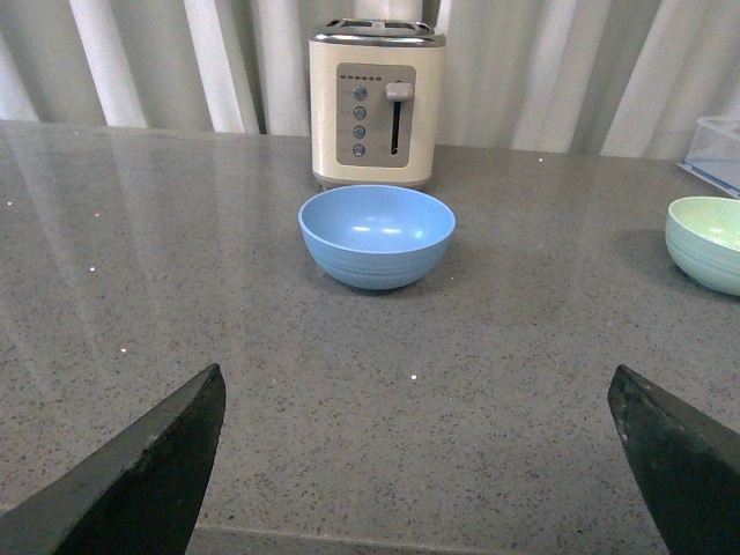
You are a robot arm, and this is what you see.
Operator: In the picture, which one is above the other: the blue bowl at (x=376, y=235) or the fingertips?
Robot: the blue bowl at (x=376, y=235)
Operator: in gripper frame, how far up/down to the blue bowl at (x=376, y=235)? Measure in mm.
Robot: down by 122 mm
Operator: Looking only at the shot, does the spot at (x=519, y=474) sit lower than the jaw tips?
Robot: yes
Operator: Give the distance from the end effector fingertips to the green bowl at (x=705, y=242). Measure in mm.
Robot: 408 mm
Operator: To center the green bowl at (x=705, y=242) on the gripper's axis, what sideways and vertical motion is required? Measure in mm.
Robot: right by 281 mm, down by 96 mm
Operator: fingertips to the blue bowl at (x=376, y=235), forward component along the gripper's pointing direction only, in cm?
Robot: 35.4 cm
